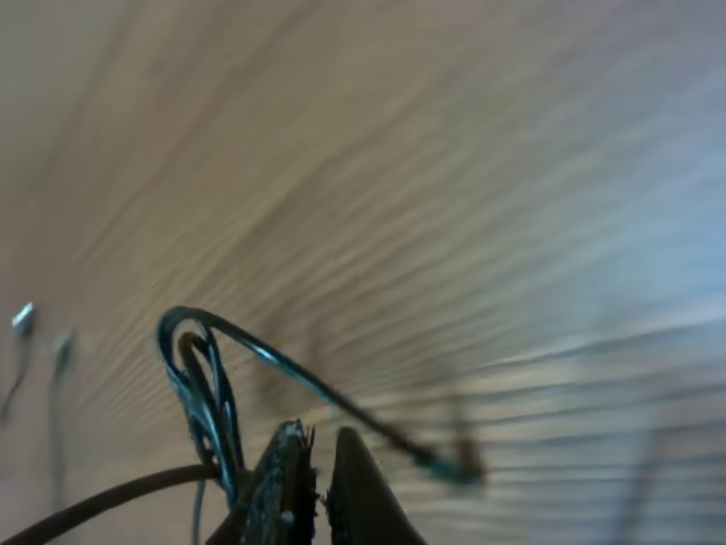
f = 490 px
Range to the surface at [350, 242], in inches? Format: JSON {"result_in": 9.5}
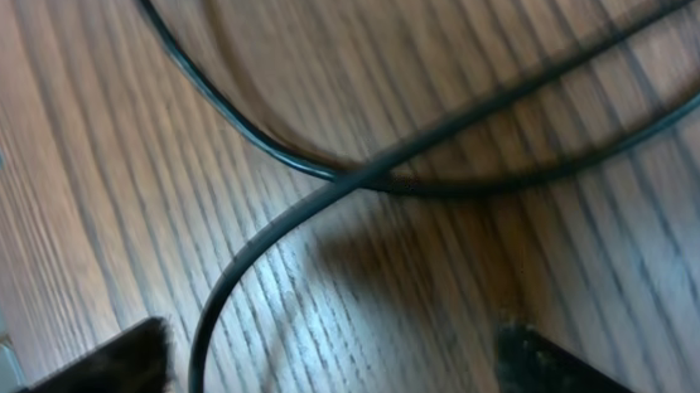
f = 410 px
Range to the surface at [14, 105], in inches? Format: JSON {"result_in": 6.5}
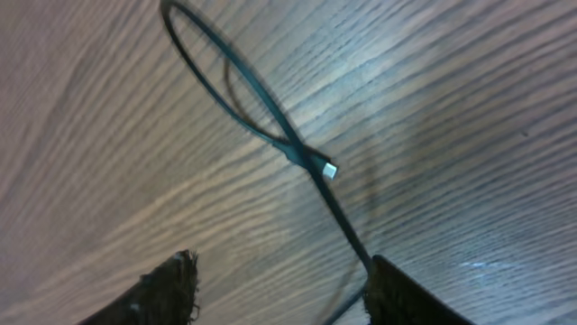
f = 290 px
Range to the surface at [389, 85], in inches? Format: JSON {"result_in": 6.0}
